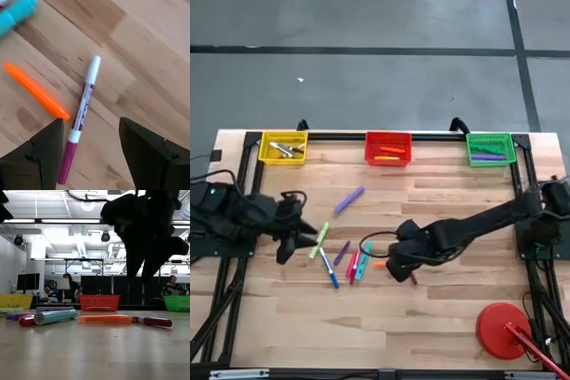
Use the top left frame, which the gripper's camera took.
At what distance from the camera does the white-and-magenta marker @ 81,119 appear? 17.5 cm
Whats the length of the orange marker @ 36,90 9.0 cm
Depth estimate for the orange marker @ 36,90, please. 17.9 cm
